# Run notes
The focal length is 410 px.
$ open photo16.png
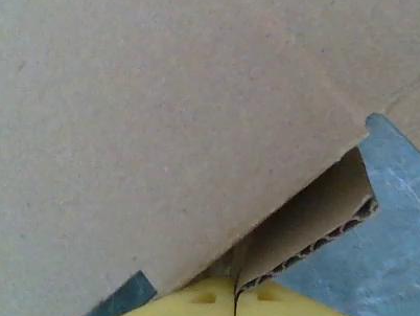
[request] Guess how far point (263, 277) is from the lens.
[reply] About 8.1 centimeters
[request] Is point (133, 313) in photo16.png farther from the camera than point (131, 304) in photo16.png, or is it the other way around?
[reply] Point (131, 304) in photo16.png
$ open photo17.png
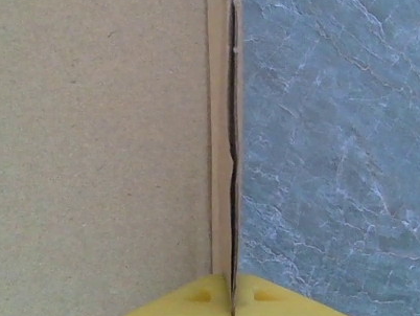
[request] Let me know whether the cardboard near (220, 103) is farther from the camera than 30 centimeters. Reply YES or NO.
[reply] NO
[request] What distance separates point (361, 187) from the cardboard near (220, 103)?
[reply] About 9.9 centimeters
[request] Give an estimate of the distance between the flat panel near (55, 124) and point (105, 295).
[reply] About 6.7 centimeters
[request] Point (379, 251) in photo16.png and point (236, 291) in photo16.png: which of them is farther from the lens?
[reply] Point (379, 251) in photo16.png
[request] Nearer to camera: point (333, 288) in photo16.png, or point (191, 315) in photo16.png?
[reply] Point (191, 315) in photo16.png
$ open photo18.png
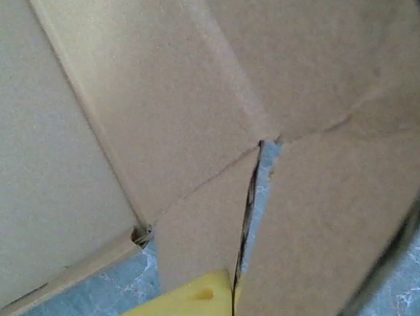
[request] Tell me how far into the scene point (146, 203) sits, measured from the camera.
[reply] About 26.7 centimeters
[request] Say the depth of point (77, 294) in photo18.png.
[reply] About 27.0 centimeters
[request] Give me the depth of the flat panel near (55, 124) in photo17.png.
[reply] About 15.9 centimeters
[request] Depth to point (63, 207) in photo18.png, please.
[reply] About 27.0 centimeters
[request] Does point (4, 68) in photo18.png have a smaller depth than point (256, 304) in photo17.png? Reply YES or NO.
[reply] NO
